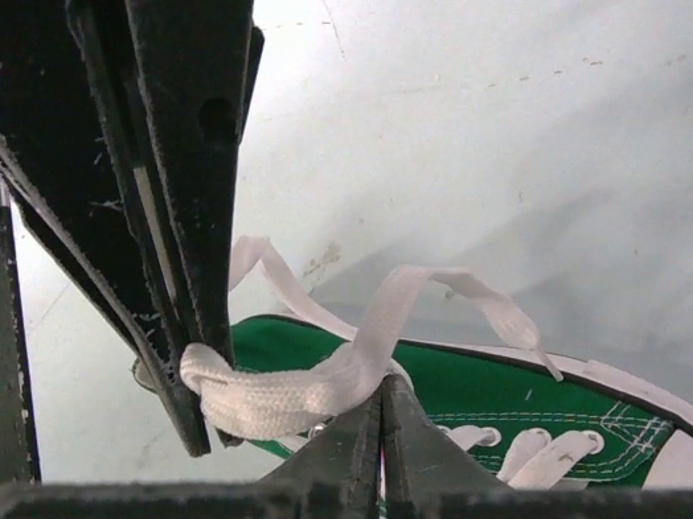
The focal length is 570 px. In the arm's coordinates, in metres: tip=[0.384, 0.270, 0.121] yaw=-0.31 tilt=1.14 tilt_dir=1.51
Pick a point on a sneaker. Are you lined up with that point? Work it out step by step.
Sneaker: at (562, 423)
Spot straight below the gripper: (380, 386)
Offset right in the image ≈ 0.032 m
Offset up in the image ≈ -0.010 m
Image right, in the arm's axes = (cos(yaw), sin(yaw)) = (cos(-0.31), sin(-0.31)) = (0.952, -0.305)
Image up, in the arm's axes = (-sin(yaw), cos(yaw)) = (0.305, 0.952)
Move = offset right × image right + offset up × image up = 0.032 × (0.952, -0.305) + (-0.010) × (0.305, 0.952) = (0.027, -0.019) m
Target = tip + move = (0.384, 0.270) + (0.027, -0.019) = (0.411, 0.251) m
Distance to move = √(0.027² + (-0.019)²) = 0.033 m
Lined up (within 0.02 m)? 0.033 ≥ 0.02, so no
